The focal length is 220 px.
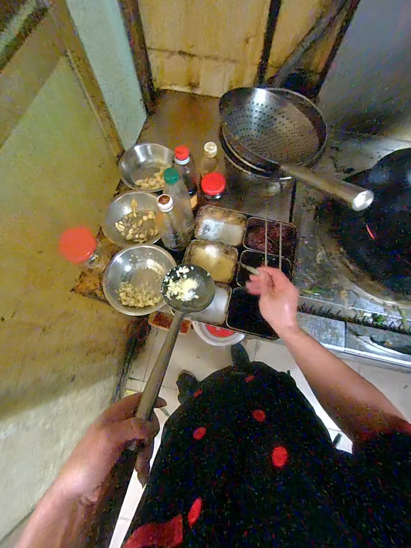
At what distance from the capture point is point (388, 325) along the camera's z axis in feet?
2.144

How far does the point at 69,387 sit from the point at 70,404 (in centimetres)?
8.1

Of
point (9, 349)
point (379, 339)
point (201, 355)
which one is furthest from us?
point (201, 355)

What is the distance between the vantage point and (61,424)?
0.716 m

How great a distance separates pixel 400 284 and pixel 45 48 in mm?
994

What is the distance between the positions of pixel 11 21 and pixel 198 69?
0.664 meters

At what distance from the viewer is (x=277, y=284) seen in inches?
16.15

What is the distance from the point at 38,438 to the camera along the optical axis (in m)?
0.616

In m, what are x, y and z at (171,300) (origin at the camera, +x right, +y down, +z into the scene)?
(-0.080, 0.064, 0.525)

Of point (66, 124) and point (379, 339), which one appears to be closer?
point (66, 124)

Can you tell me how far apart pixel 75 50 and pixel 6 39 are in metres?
0.166

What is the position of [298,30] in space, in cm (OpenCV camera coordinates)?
(26.8, -70.3, 64.3)

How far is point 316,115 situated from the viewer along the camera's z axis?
61.3 cm

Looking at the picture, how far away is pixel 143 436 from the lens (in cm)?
26.8

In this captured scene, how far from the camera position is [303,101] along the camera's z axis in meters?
0.611

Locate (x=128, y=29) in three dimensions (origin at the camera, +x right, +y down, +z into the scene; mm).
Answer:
(-246, -779, 705)

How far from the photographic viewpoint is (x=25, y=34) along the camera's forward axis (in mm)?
364

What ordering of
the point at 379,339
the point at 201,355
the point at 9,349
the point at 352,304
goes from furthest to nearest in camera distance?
the point at 201,355 > the point at 352,304 > the point at 379,339 > the point at 9,349

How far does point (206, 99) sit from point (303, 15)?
1.298 ft

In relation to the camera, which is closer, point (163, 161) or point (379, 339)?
point (379, 339)

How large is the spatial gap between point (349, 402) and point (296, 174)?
0.620 metres

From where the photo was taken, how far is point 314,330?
604mm

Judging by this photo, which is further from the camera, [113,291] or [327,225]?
[327,225]
